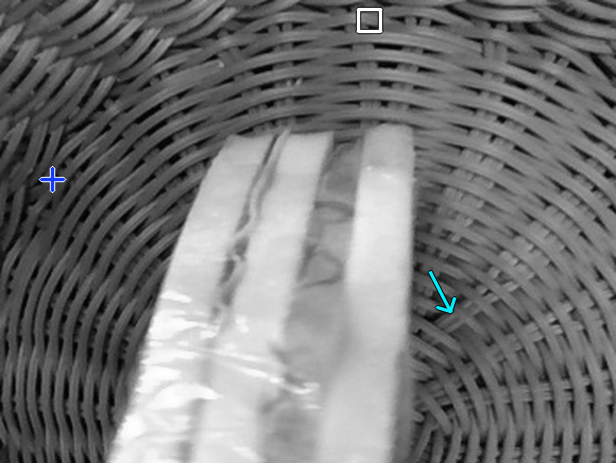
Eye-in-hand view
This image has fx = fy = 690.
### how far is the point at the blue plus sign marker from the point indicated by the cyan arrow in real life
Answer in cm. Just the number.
11.6

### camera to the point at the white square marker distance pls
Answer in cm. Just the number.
17.6

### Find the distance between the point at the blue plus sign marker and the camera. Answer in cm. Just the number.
18.8

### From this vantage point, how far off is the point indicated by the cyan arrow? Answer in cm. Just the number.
18.8

